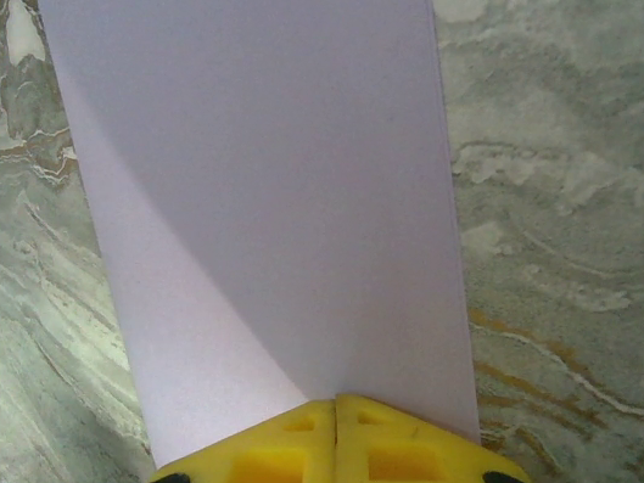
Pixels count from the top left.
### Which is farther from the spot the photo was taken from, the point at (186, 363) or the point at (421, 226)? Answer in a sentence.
It would be the point at (186, 363).

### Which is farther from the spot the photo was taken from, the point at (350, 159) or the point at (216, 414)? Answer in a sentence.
It would be the point at (216, 414).

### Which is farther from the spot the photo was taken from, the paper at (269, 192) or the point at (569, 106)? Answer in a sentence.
It would be the paper at (269, 192).

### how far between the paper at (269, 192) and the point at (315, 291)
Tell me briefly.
Looks like 21 mm.

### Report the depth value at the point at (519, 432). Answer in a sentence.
I'd estimate 73 mm.

